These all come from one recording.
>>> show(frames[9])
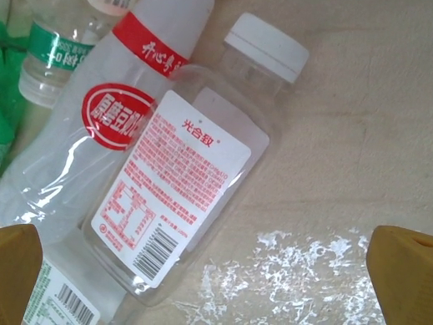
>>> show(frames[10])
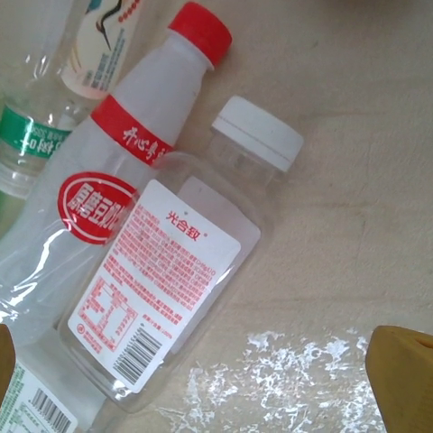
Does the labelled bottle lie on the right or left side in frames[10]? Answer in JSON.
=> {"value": "left"}
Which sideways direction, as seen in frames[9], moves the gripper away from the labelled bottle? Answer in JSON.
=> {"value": "right"}
